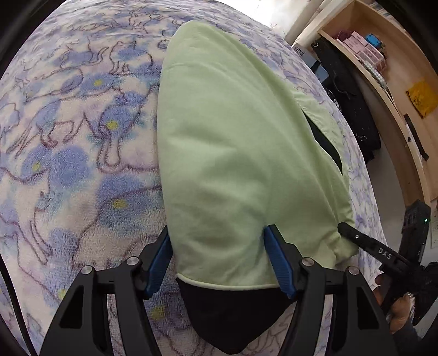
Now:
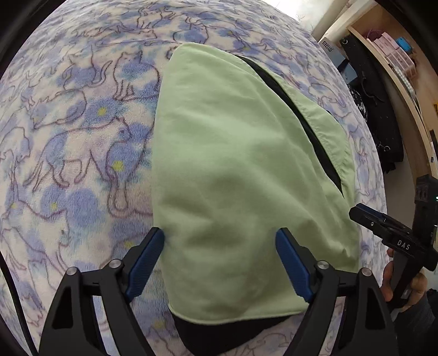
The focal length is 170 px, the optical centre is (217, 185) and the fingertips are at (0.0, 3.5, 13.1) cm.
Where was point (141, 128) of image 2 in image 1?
[136, 95]
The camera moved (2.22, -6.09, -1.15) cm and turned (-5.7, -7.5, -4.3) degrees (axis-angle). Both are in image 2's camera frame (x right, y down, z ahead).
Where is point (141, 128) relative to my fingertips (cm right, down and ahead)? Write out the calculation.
Same point in image 1: (136, 95)
Lens distortion: too large to triangulate
Depth by eye ≈ 16.9 cm
Right of the camera ≈ -8.6 cm
Down from the camera ≈ -6.4 cm
From the fingertips = (right, down, depth) - fingertips = (-8.6, -6.4, 16.9) - (0.0, 3.5, 13.1) = (-8.6, -9.9, 3.8) cm
If I closed now, would that point be between the fingertips? no
